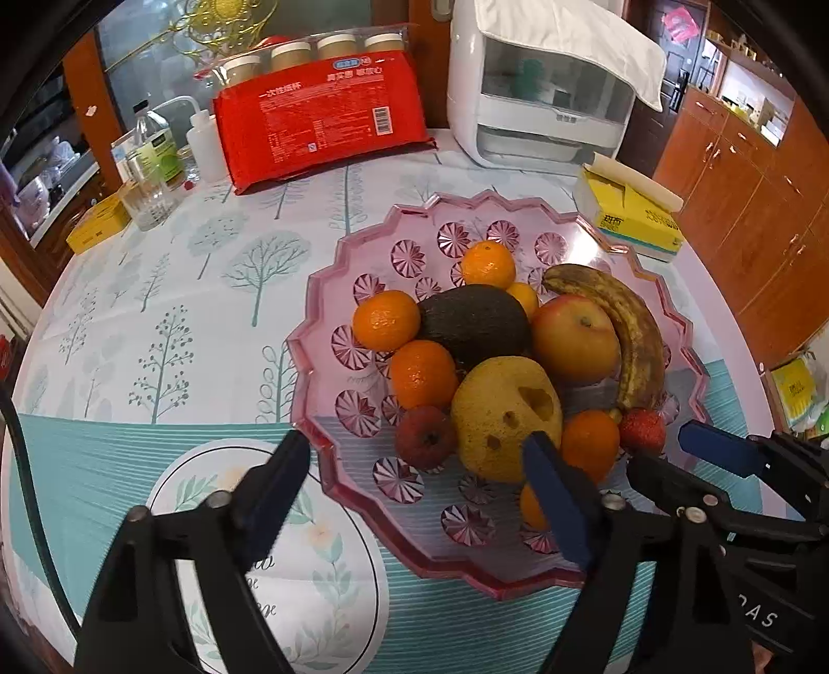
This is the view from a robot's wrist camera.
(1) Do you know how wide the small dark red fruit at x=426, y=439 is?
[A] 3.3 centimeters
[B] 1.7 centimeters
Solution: [A] 3.3 centimeters
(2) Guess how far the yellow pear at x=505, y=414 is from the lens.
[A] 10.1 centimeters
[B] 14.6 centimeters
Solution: [B] 14.6 centimeters
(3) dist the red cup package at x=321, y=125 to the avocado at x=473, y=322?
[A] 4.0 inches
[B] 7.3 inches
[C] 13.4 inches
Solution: [C] 13.4 inches
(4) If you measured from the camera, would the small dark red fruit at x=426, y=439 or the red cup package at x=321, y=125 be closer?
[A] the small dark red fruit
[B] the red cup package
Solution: [A] the small dark red fruit
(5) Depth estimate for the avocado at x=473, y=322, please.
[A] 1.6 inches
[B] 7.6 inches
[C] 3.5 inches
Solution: [B] 7.6 inches
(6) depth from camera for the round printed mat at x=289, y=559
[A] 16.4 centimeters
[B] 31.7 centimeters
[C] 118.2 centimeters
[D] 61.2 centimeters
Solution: [A] 16.4 centimeters
